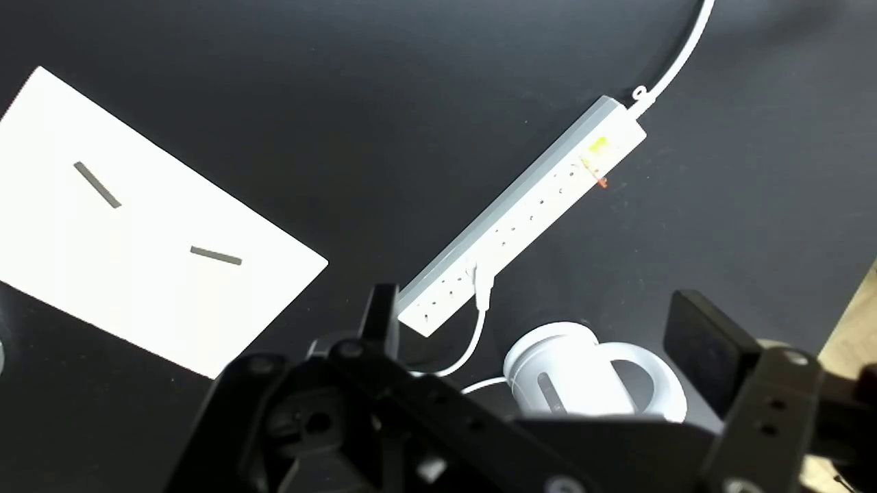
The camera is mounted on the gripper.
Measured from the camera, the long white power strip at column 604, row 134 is 50.1 cm away.
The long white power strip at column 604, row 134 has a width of 6.3 cm.
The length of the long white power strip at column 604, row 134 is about 33.6 cm.
